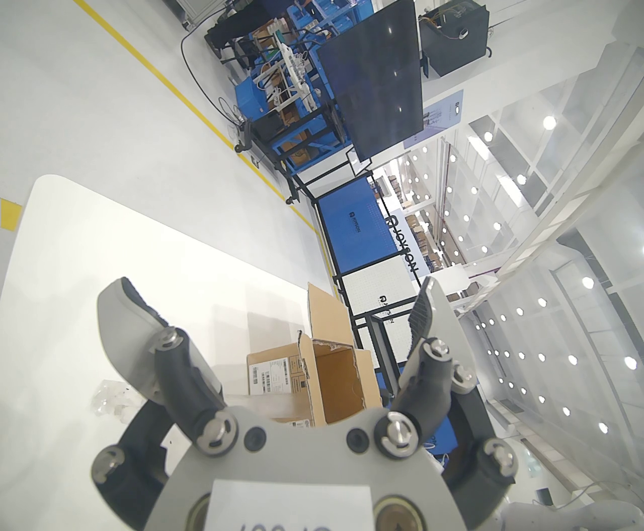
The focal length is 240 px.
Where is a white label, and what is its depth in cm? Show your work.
Location: (269, 376)
Endpoints: (268, 361), (270, 392)
Span in pixels = sqrt((270 - 268)**2 + (392 - 361)**2) = 31 px
True span ~ 5.8 cm
Depth = focal length * true span / span in pixels = 240 * 5.8 / 31 = 44.9 cm
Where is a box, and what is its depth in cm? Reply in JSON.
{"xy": [329, 378], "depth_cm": 71.9}
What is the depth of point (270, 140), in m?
2.65
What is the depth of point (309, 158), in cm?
346.8
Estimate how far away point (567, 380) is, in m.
4.77
